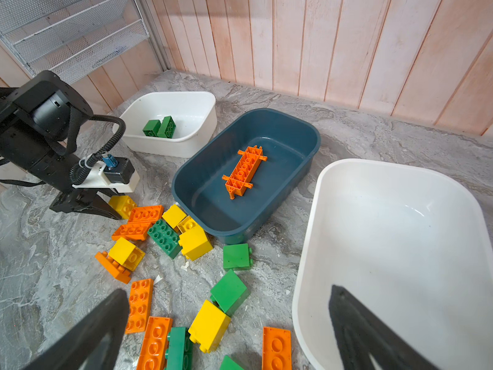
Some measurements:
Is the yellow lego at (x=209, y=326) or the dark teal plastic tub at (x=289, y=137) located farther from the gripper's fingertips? The dark teal plastic tub
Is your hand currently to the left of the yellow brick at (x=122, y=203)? No
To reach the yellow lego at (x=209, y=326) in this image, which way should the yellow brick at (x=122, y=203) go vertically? Down
